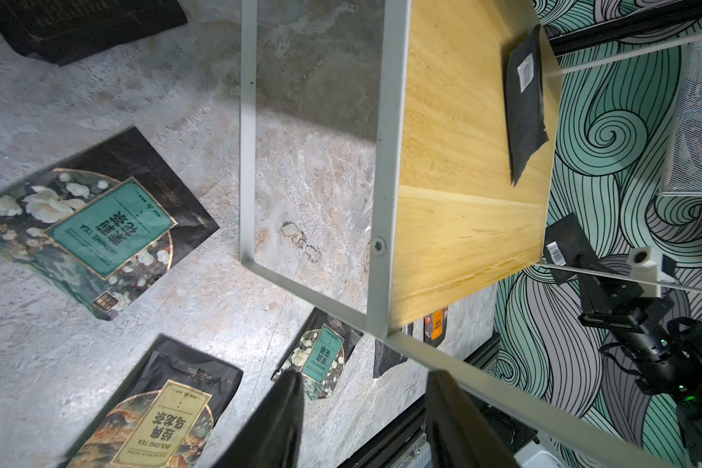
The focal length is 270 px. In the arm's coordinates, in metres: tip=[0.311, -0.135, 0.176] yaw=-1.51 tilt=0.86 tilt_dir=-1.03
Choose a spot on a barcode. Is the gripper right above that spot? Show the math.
Barcode: at (554, 251)
Spot straight below the gripper: (210, 282)
Offset right in the image ≈ 0.447 m
Offset up in the image ≈ -0.017 m, after correcting for the viewing angle (in raw pixels, the point is above the landing spot)
Image right, in the arm's axes = (cos(yaw), sin(yaw)) = (cos(-1.51), sin(-1.51)) = (0.061, -0.998)
Image up, in the arm's axes = (-sin(yaw), cos(yaw)) = (0.998, 0.061)
Move = offset right × image right + offset up × image up = 0.447 × (0.061, -0.998) + (-0.017) × (0.998, 0.061) = (0.010, -0.447) m
New position = tip + move = (0.311, -0.135) + (0.010, -0.447) = (0.321, -0.582) m
Length of the move = √(0.010² + (-0.447)²) = 0.447 m
Lined up (within 0.02 m)? 0.447 ≥ 0.02, so no
